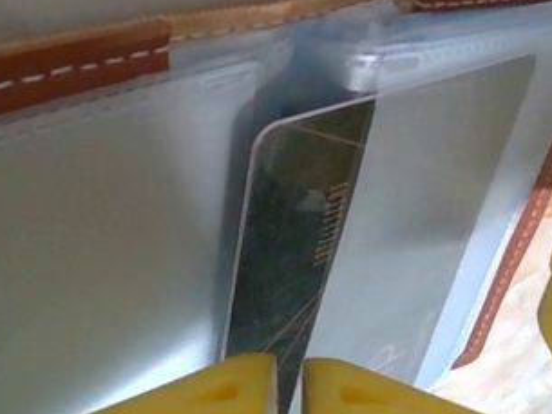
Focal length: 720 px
Q: The spot at pixel [218, 376] — depth?
A: 85 mm
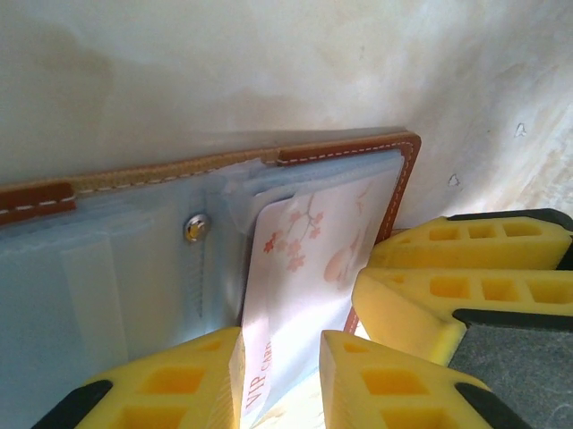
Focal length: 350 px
Q: The spot at pixel [113, 241] — depth?
A: 69 mm
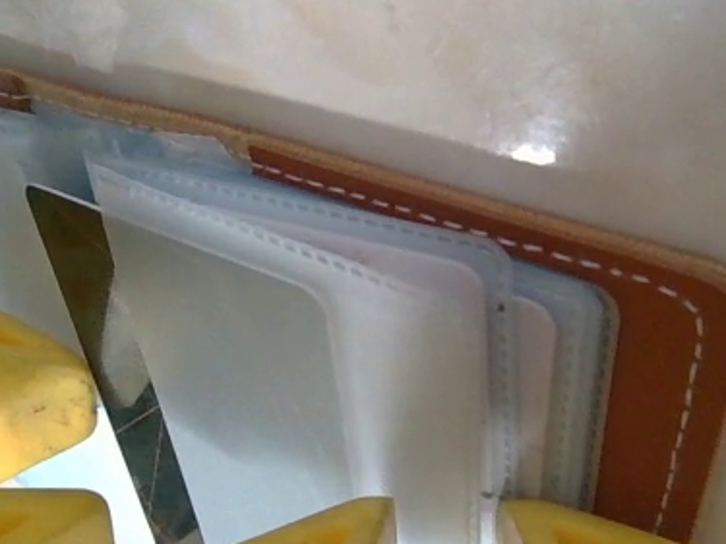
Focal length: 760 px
Q: The spot at pixel [552, 126] — depth?
A: 68 mm
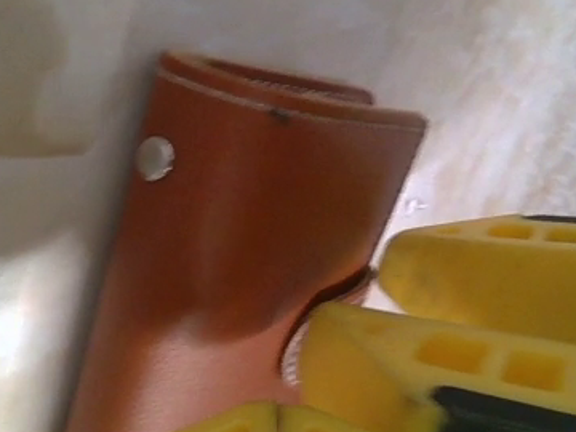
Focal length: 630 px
Q: The spot at pixel [250, 140] — depth?
A: 97 mm
